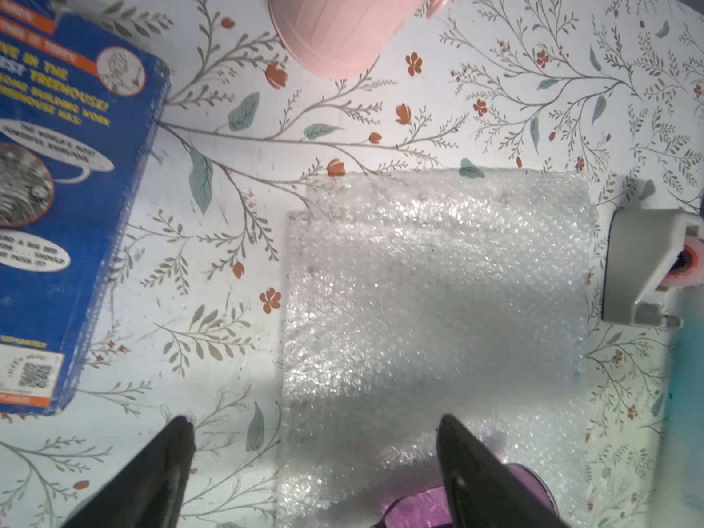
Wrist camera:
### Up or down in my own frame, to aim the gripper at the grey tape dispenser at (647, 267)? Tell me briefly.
Go down.

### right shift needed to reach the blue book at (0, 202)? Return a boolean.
false

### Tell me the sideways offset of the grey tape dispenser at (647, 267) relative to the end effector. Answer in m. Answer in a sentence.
Centering the tool tip on the grey tape dispenser at (647, 267) calls for a sideways translation of 0.339 m right.

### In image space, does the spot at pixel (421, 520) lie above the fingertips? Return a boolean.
False.

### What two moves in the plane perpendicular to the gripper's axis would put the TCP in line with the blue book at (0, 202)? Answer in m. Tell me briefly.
Shift 0.154 m left and 0.046 m up.

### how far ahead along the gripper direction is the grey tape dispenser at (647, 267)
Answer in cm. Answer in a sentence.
The gripper's remaining advance to be level with the grey tape dispenser at (647, 267) is 20.4 cm.

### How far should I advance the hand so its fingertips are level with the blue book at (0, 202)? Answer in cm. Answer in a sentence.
Moving straight along its axis, the tool tip reaches the level of the blue book at (0, 202) after 8.2 cm.

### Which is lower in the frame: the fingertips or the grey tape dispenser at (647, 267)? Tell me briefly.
The fingertips are lower in the frame.

